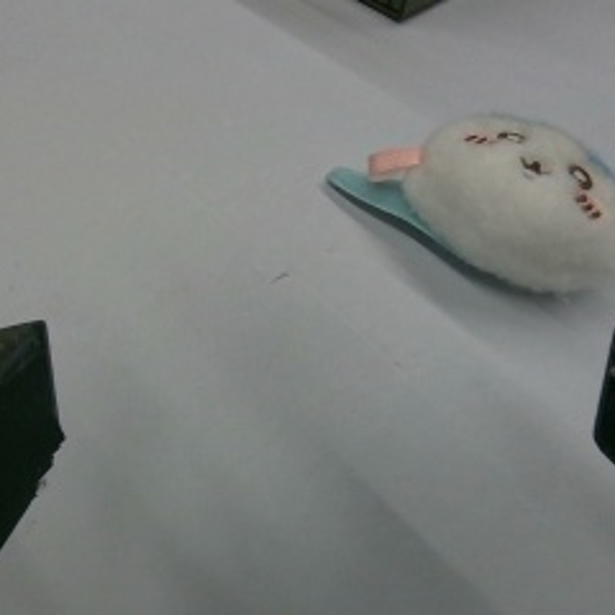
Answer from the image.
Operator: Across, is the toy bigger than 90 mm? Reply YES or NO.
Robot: NO
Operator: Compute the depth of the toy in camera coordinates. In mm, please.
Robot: Roughly 143 mm from the viewpoint.
